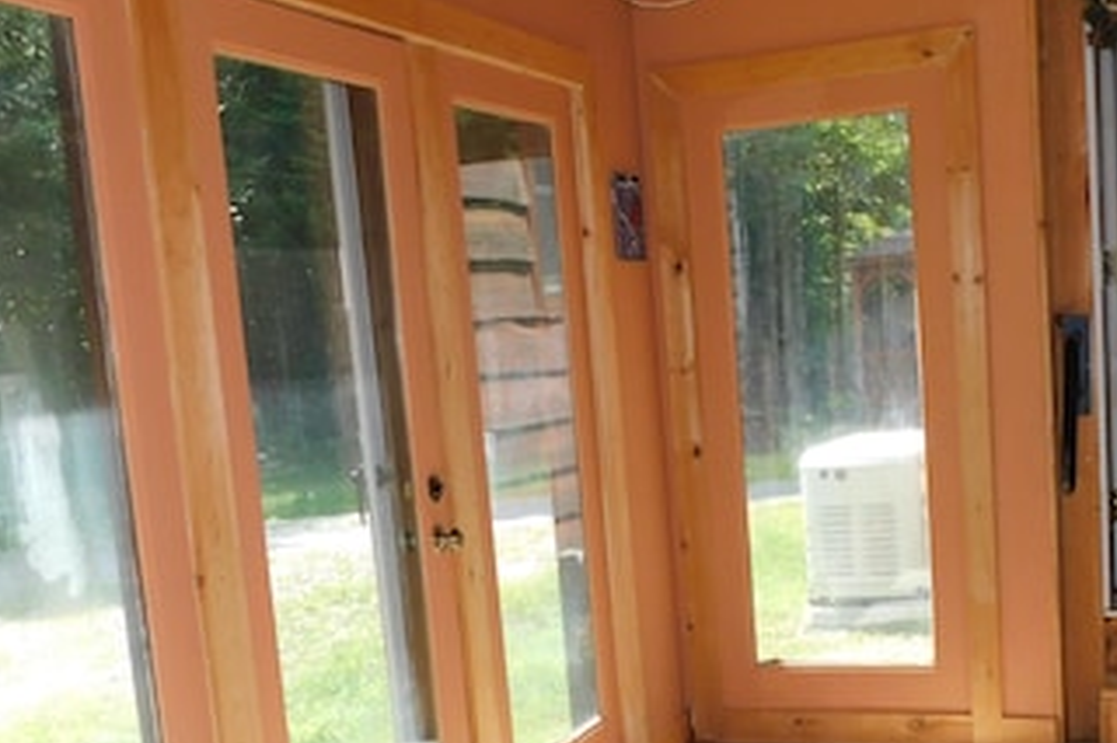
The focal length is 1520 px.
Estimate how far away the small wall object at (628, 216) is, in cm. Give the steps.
Edges: (624, 171), (632, 262)
Real size ≈ 27.0 cm
Apparent size = √((632 − 624)² + (262 − 171)²) = 91 px
Depth = focal length × real size ÷ apparent size = 1520 × 27.0 ÷ 91 = 451.0 cm
